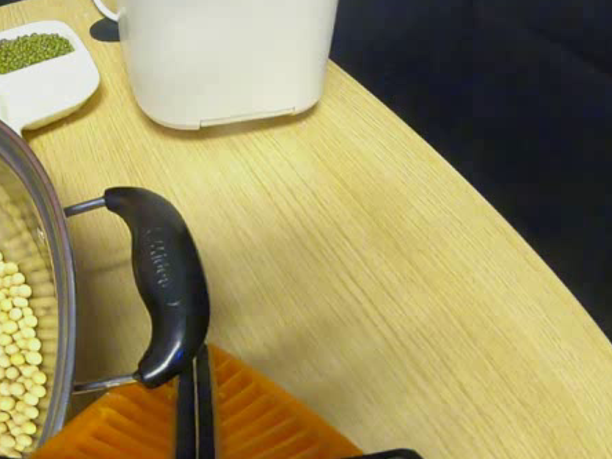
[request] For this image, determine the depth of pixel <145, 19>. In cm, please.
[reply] Approximately 17.2 centimeters.
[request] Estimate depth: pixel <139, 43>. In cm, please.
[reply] Approximately 18.7 centimeters.
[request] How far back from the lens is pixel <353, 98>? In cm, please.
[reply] Approximately 28.3 centimeters.
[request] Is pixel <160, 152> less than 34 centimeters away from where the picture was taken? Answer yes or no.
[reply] Yes.
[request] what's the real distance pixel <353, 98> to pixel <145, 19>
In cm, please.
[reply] Approximately 15.4 centimeters.
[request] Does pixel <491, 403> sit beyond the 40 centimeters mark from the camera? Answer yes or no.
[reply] No.
